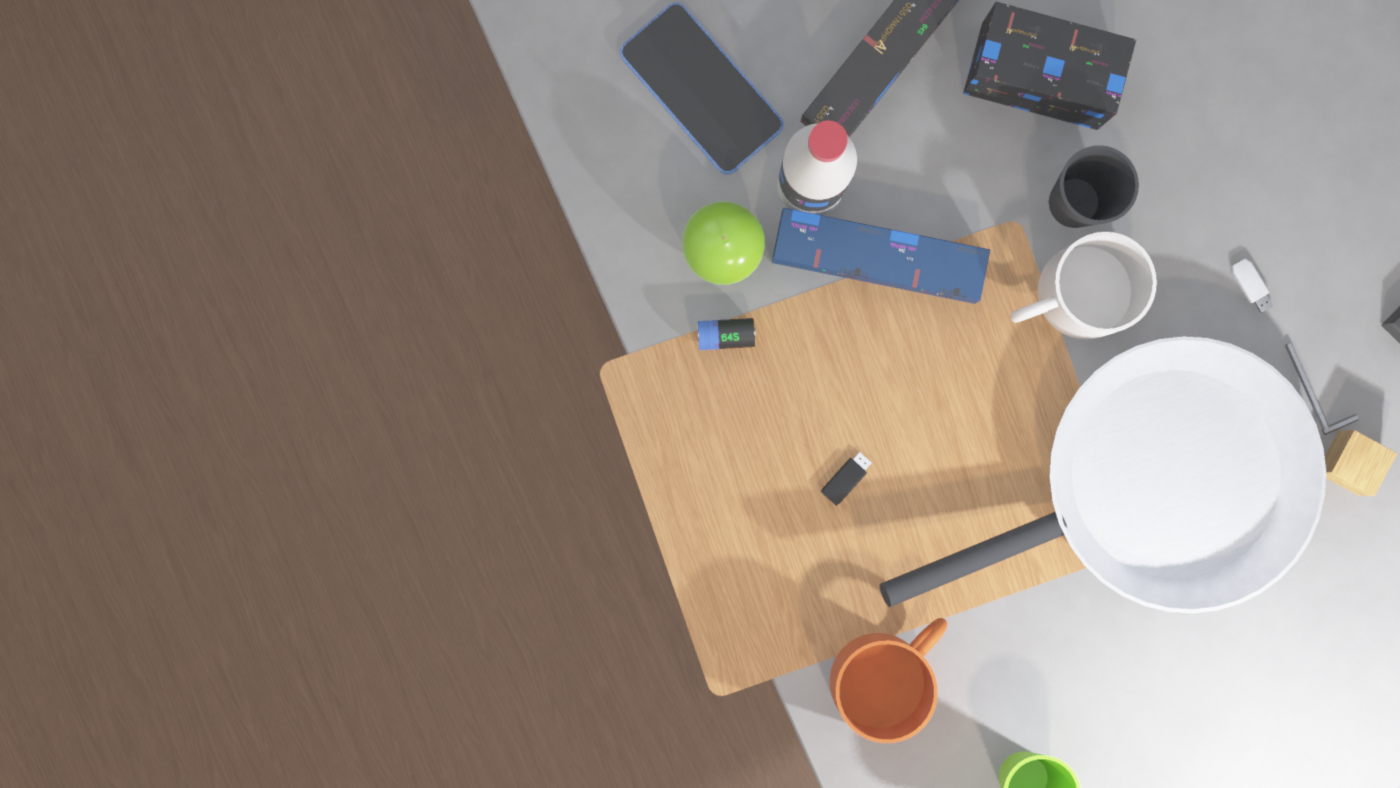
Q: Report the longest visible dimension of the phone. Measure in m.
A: About 0.15m
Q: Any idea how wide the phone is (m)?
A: About 0.07m
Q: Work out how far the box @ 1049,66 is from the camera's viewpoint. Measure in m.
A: About 1.63m
